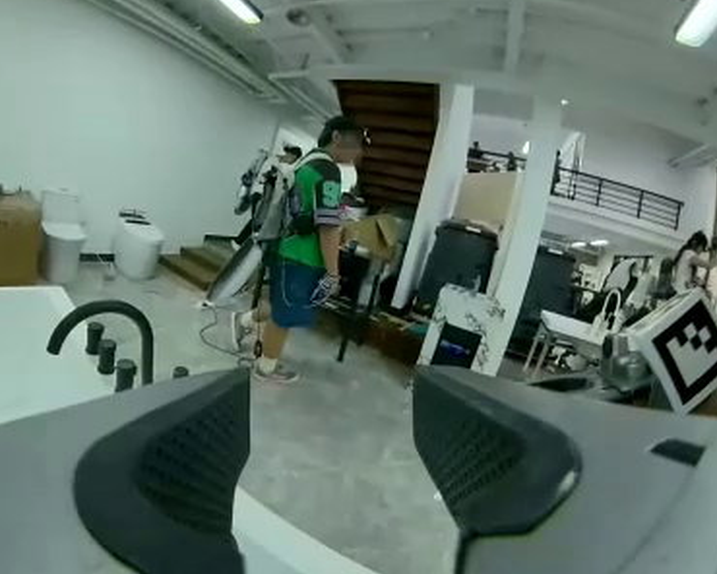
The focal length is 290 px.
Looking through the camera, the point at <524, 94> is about 209 centimetres away.
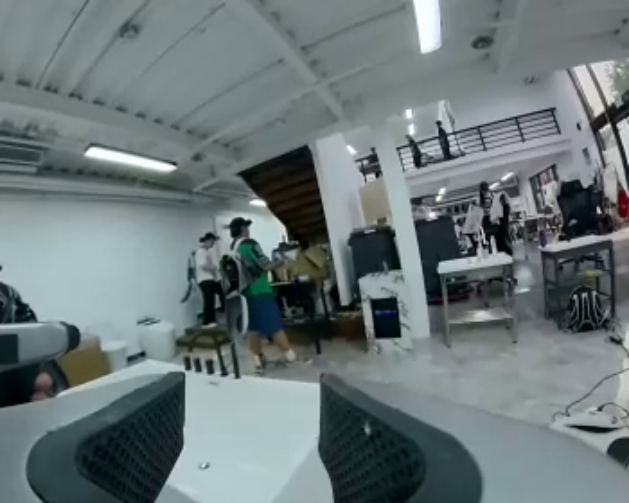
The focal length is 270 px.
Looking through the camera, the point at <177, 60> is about 173 centimetres away.
